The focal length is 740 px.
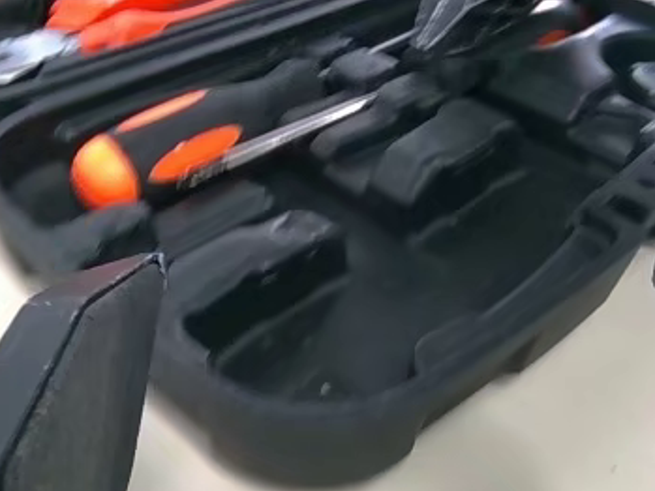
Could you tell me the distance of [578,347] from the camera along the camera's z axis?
17.5 cm

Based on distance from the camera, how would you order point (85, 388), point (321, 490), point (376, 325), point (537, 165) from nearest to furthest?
point (85, 388)
point (321, 490)
point (376, 325)
point (537, 165)

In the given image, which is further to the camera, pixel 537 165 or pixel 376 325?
pixel 537 165

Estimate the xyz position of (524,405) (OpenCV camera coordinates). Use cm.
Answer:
(4.3, 3.5, 16.1)

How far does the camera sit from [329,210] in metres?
0.22

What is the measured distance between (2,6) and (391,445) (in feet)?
0.71

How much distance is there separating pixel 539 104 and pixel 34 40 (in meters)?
0.17

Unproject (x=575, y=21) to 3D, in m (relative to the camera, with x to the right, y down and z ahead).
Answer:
(0.096, -0.087, 0.283)

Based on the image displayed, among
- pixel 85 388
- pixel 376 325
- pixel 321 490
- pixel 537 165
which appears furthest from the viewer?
pixel 537 165

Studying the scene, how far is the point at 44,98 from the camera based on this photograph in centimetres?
21.4

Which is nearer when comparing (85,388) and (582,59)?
(85,388)

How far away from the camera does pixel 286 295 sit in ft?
0.59

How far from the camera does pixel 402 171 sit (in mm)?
204

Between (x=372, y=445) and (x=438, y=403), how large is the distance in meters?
0.01

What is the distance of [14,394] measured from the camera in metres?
0.07

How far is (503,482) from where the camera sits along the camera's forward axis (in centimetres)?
14.6

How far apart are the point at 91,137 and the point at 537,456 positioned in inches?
5.79

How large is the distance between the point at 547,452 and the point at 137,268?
98mm

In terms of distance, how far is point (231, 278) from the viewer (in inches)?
6.57

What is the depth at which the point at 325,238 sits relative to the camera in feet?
0.60

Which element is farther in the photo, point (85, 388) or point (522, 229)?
point (522, 229)

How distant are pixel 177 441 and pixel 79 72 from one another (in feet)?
0.41

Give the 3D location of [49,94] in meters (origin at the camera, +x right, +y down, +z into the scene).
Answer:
(-0.081, -0.044, 0.218)
